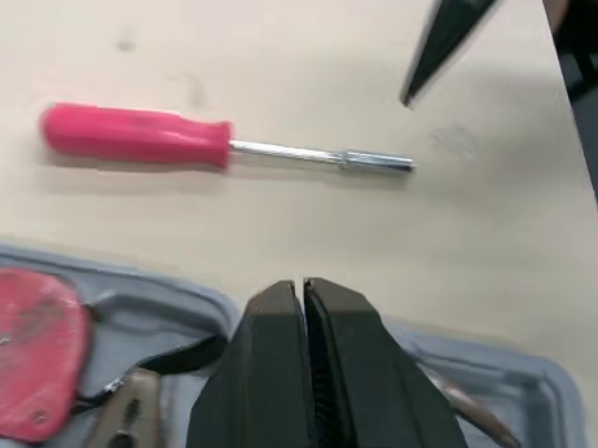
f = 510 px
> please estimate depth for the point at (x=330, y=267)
About 0.213 m
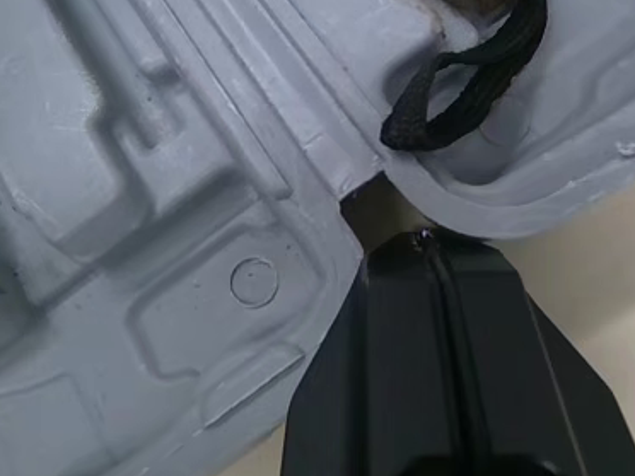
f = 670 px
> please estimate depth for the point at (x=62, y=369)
About 0.115 m
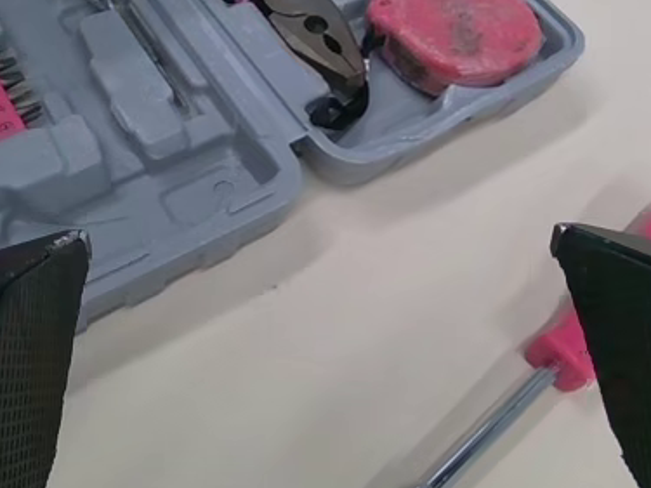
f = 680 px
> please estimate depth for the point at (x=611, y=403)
About 0.094 m
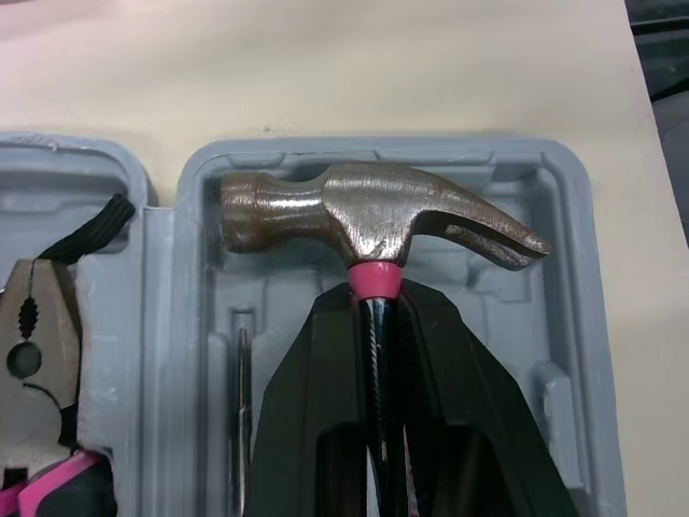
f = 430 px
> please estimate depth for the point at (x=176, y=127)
About 0.132 m
